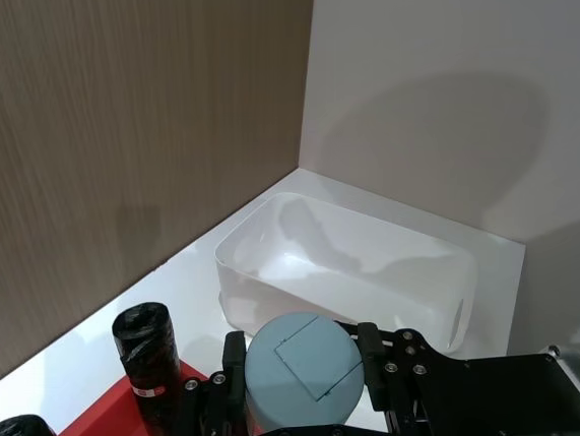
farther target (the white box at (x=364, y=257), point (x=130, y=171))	the white box at (x=364, y=257)
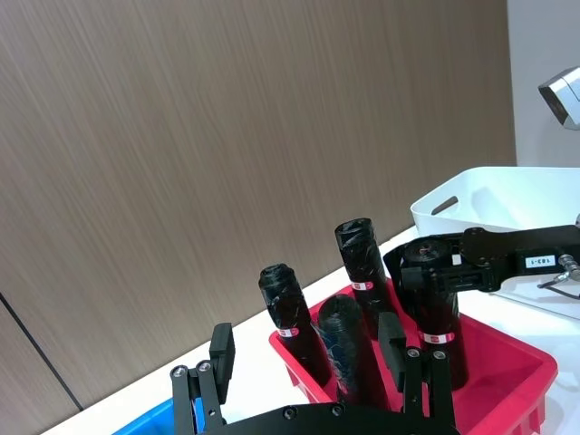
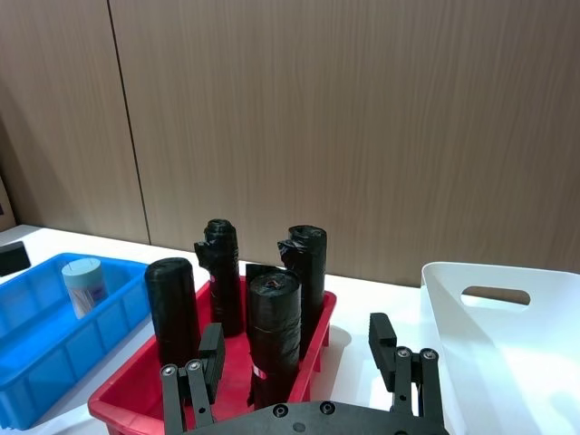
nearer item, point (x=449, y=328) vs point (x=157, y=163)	point (x=449, y=328)
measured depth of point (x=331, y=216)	611 millimetres
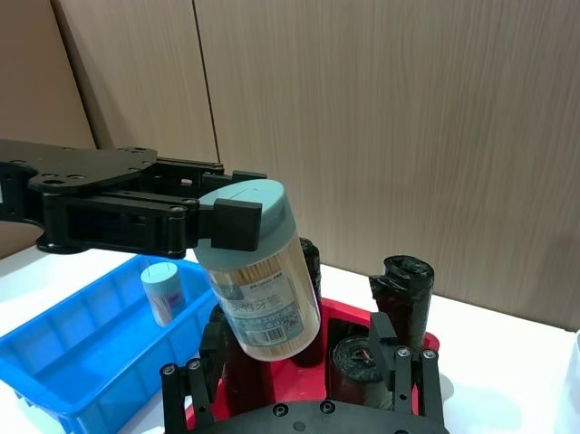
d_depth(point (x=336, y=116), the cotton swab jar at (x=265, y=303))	350 millimetres
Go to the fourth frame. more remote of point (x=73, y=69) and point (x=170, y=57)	point (x=73, y=69)
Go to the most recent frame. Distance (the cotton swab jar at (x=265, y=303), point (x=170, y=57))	609 millimetres
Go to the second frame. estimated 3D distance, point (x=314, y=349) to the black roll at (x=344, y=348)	144 millimetres
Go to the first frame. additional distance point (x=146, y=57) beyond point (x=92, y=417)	113 millimetres
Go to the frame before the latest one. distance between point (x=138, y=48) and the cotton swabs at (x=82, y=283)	407 millimetres
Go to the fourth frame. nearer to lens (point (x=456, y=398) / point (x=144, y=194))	point (x=144, y=194)
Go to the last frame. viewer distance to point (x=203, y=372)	135 millimetres
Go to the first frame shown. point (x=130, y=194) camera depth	534 millimetres
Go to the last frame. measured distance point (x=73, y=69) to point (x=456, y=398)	946 millimetres
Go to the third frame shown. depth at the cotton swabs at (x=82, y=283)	493 millimetres
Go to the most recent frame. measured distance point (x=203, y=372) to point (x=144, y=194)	71 millimetres
